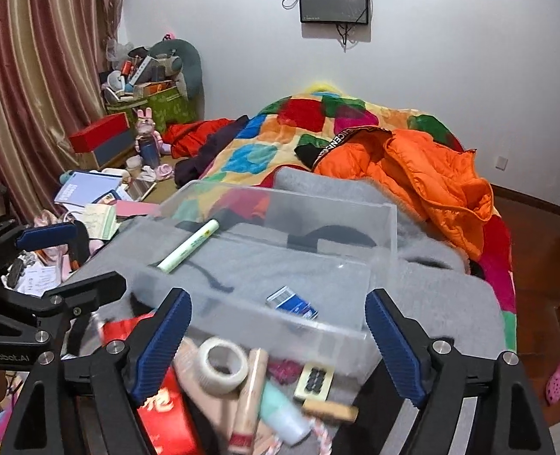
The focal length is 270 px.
How far from the camera would you say the small blue-and-white box at (x=292, y=302) is (inches)? Format: JSON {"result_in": 9.9}
Give a pixel on a cream tube, and its distance along the optical axis in inches. Format: JSON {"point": [249, 404], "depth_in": 6.2}
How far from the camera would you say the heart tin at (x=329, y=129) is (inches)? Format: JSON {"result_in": null}
Find out if pixel (x=272, y=171) is farther than 60 inches from the camera
Format: JSON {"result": false}
Locate a red packet with one point. Format: JSON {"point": [170, 425]}
Estimate the camera's range to pixel (x=60, y=142). Report lengths in inches. Format: JSON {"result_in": 49.8}
Find a white tape roll. Give the pixel, then the depth in inches. Format: JSON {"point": [223, 365], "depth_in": 7.0}
